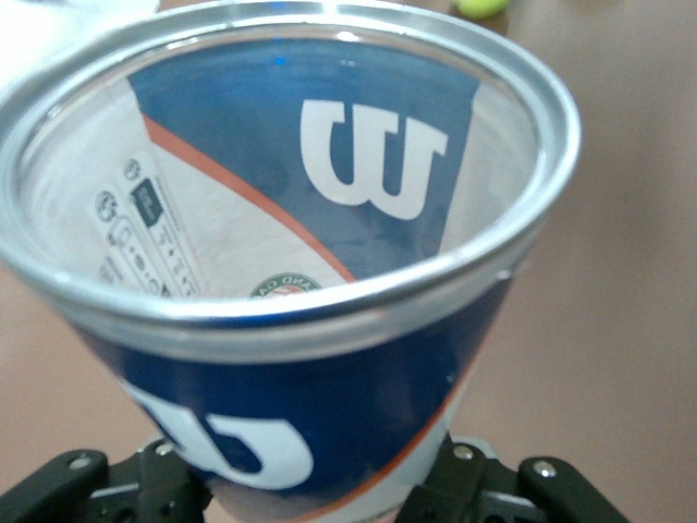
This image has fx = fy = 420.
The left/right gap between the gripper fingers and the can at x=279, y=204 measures 1.6cm left.
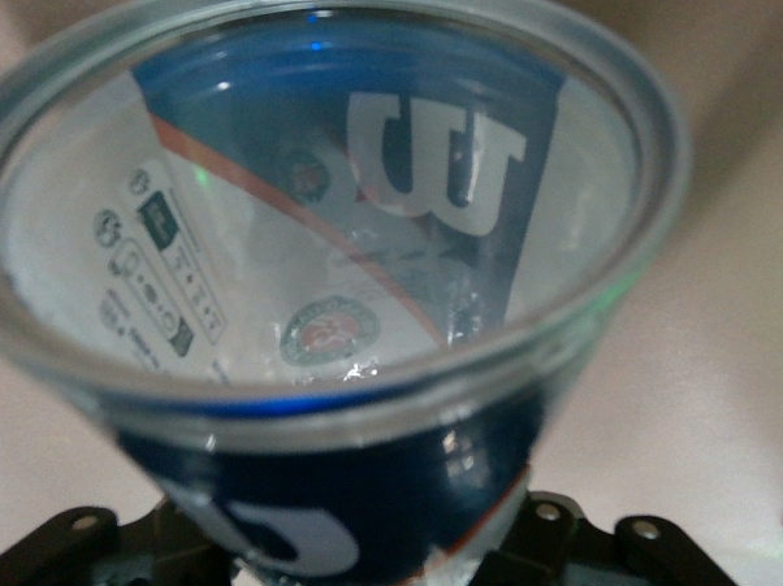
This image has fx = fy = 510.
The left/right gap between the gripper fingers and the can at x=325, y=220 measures 1.2cm left.
